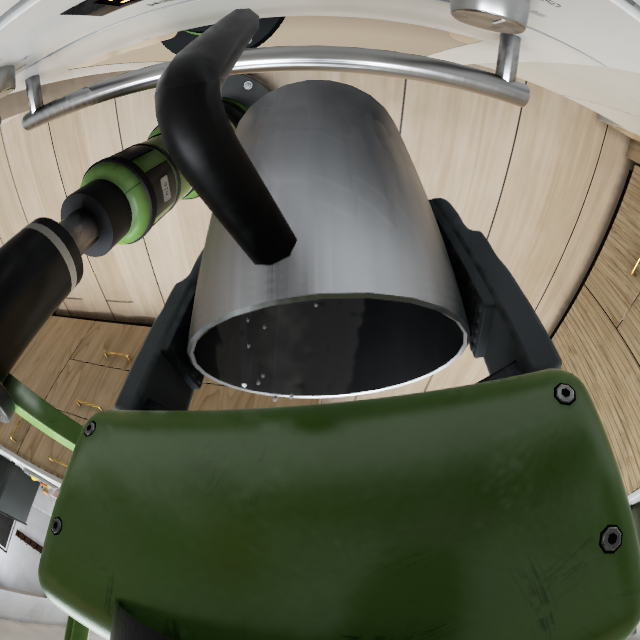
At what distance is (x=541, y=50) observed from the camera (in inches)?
5.81

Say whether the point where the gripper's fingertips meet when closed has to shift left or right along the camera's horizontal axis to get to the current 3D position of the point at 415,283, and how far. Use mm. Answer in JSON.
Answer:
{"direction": "right", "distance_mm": 19}

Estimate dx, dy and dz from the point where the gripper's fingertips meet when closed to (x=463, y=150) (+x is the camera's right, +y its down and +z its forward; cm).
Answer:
(44.5, -48.9, 67.5)

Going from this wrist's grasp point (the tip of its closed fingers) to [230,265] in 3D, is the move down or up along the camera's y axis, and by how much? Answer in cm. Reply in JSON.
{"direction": "down", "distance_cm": 2.6}

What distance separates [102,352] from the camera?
1216 millimetres

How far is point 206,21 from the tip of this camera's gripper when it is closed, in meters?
0.26

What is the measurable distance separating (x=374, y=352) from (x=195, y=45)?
5.27 inches

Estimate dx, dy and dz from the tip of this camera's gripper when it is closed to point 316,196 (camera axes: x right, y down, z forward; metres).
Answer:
(-0.003, 0.008, -0.065)

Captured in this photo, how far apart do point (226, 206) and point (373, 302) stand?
113 millimetres

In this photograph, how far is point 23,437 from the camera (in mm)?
837

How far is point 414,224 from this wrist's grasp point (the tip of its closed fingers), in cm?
6.7

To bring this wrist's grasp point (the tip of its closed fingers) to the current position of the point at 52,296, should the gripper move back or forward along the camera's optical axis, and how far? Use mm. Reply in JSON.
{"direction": "forward", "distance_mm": 131}

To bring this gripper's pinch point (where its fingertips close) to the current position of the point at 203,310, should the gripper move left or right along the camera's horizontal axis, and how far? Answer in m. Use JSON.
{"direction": "left", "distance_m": 0.032}

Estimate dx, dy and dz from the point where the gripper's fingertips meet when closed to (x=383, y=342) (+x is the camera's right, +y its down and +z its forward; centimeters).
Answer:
(2.7, 4.9, 0.3)

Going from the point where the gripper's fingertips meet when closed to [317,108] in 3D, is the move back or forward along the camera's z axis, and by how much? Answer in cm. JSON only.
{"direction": "back", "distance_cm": 4.1}

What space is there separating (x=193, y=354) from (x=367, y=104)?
120 mm

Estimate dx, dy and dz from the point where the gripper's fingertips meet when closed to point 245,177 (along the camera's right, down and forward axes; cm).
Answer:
(-1.5, 1.5, -9.1)

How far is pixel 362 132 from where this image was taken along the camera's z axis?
0.311ft

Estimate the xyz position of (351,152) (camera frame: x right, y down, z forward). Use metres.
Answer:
(0.010, -0.051, 0.086)

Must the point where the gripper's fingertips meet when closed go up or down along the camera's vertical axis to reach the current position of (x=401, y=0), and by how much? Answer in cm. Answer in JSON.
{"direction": "up", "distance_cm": 17.6}
